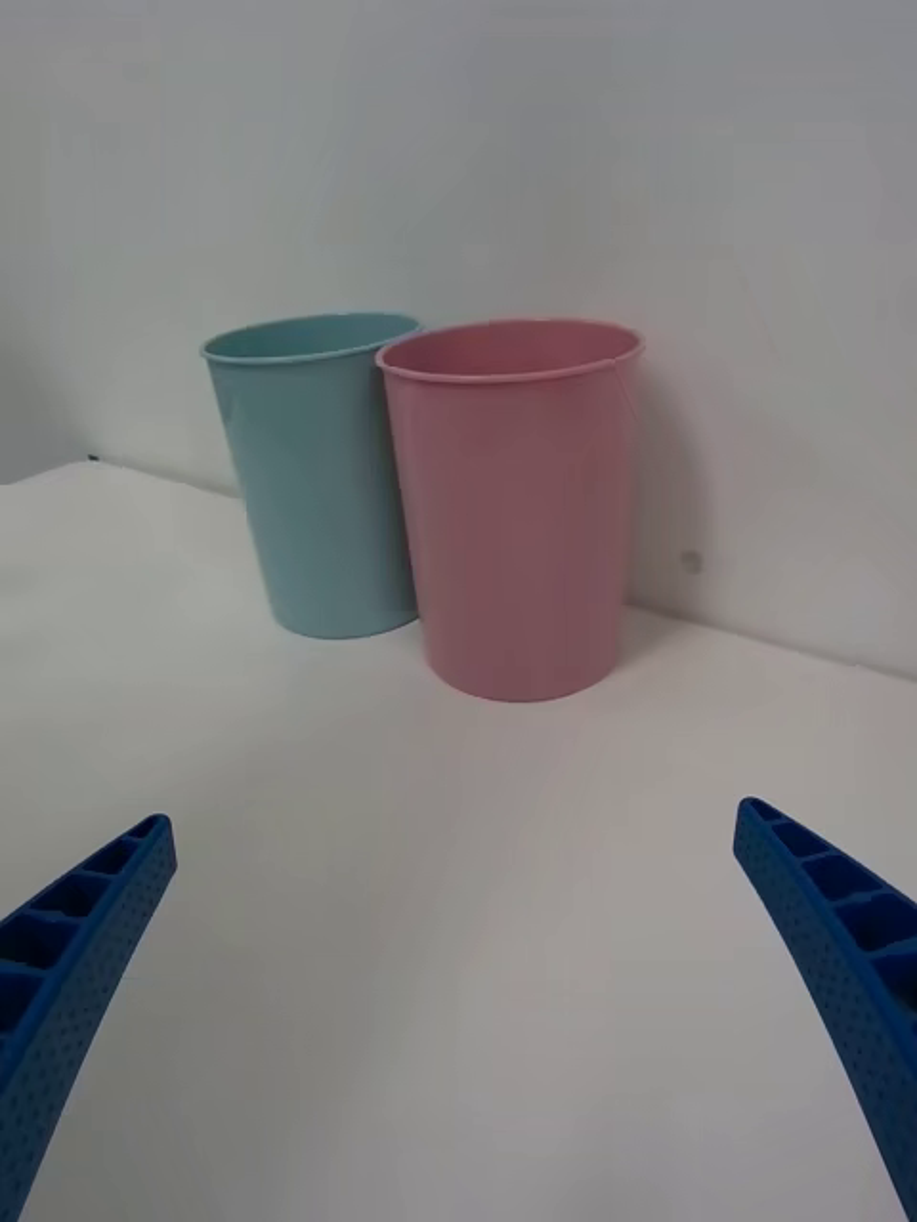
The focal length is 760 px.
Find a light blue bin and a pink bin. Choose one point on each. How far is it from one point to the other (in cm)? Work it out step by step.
Light blue bin: pixel (306, 426), depth ≈ 50.2 cm
Pink bin: pixel (514, 472), depth ≈ 42.4 cm
Gap across the image ≈ 14.0 cm
Depth gap = 50.2 - 42.4 = 7.8 cm
Straight-line distance = sqrt(gap across the image^2 + depth gap^2) = sqrt(14.0^2 + 7.8^2) = 16.0 cm
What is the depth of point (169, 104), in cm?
66.0
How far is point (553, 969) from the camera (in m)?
0.338
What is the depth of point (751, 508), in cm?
51.4
